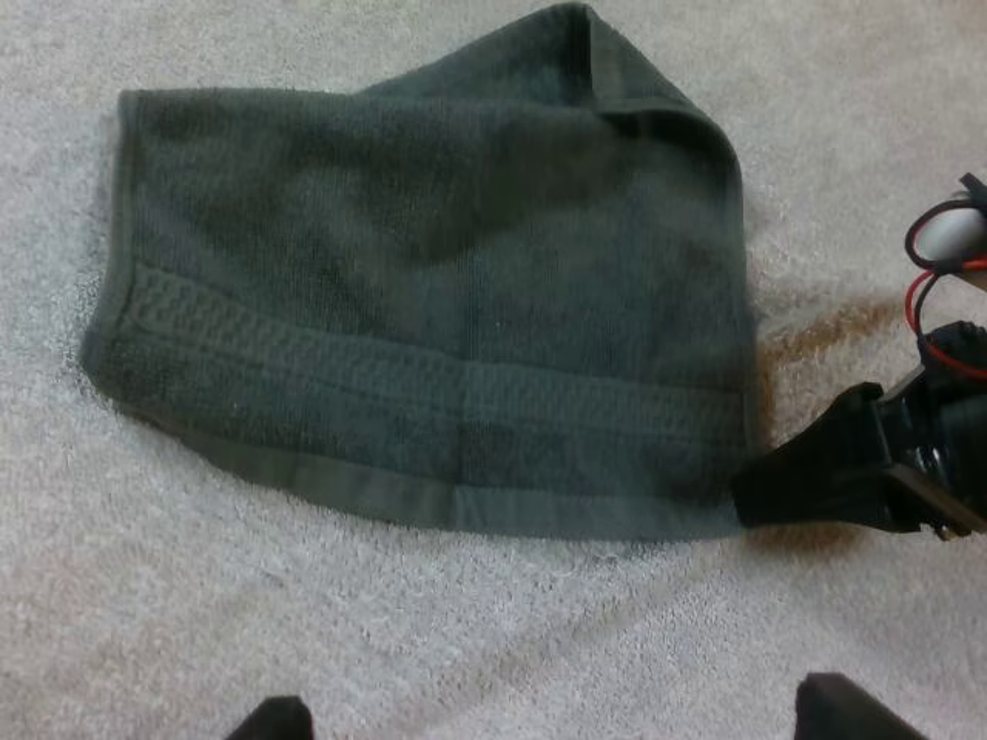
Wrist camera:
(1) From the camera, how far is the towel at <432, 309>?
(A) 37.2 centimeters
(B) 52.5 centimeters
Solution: (A)
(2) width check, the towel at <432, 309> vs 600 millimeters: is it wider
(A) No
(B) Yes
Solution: (A)
